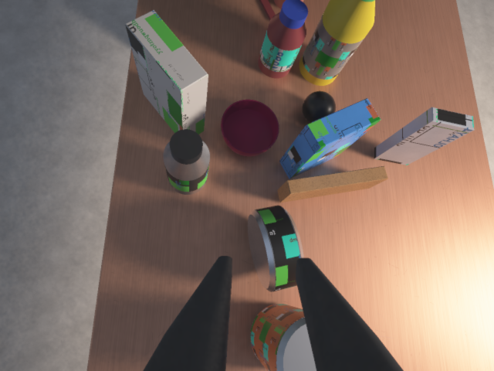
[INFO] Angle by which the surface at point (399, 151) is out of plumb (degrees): 0
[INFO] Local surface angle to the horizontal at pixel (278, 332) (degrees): 90
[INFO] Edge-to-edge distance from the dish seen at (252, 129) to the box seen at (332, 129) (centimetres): 1.8
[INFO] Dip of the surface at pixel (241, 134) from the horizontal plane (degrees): 0
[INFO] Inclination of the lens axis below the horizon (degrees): 72
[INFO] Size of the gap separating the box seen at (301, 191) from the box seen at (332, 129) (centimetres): 1.1
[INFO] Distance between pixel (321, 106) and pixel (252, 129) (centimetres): 9.0
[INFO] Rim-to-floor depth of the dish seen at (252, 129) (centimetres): 1.7
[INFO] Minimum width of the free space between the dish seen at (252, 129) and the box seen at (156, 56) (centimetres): 2.0
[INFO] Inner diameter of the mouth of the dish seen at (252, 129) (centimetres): 6.9
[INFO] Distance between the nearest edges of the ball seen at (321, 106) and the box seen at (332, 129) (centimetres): 1.6
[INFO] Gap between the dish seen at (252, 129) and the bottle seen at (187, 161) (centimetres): 3.6
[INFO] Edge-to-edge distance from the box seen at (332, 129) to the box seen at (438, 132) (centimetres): 5.2
